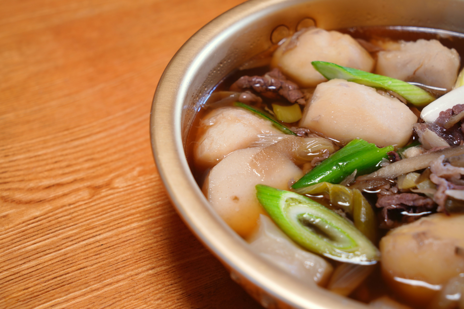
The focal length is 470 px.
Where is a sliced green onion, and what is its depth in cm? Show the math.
Pixel: (375, 81)
Edge pixels: (312, 63), (434, 99)
Span in the image = sqrt((434 - 312)^2 + (99 - 63)^2) = 127 px
Actual span ≈ 5.7 cm
Depth = focal length * actual span / span in the image = 470 * 5.7 / 127 = 21.1 cm
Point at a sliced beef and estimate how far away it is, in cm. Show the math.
Pixel: (271, 86)
Edge pixels: (236, 80), (302, 92)
Span in the image = sqrt((302 - 236)^2 + (92 - 80)^2) = 67 px
Actual span ≈ 3.2 cm
Depth = focal length * actual span / span in the image = 470 * 3.2 / 67 = 22.4 cm
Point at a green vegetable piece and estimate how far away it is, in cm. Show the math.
Pixel: (316, 227)
Edge pixels: (256, 189), (376, 261)
Span in the image = sqrt((376 - 256)^2 + (261 - 189)^2) = 140 px
Actual span ≈ 5.0 cm
Depth = focal length * actual span / span in the image = 470 * 5.0 / 140 = 16.8 cm
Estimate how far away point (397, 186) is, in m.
0.177
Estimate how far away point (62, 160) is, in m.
0.219
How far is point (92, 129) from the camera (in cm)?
23.3
